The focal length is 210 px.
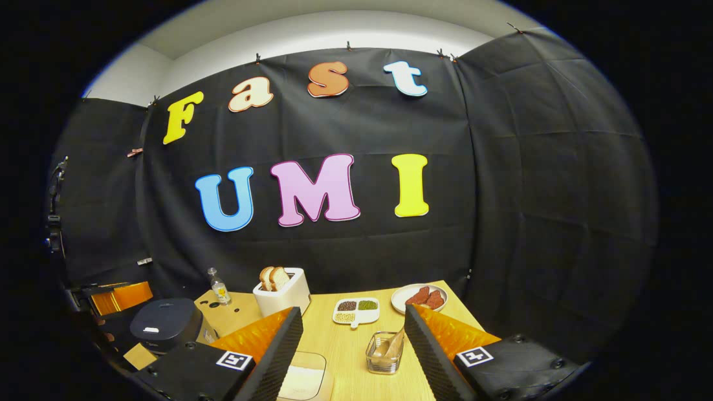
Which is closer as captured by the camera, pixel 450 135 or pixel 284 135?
pixel 284 135

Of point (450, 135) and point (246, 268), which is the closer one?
point (246, 268)

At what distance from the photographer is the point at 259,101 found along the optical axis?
32.61 inches

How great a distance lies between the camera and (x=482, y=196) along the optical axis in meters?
0.919

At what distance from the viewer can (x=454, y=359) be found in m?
0.057

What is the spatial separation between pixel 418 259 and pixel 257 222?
0.765 metres

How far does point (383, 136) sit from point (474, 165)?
20.43 inches

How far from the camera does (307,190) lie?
0.855 meters

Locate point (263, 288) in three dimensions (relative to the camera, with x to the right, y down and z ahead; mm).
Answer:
(-299, 317, 565)

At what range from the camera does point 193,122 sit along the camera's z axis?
2.453 ft

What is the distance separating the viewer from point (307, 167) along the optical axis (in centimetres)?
85.7

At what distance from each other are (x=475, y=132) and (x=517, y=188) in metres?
0.406

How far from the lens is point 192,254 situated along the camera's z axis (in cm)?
73.0

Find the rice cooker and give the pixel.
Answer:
(165, 323)

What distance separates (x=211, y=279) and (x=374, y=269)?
726mm

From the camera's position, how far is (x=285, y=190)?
2.767 ft

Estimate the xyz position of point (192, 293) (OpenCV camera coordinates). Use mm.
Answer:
(-844, 515, 710)
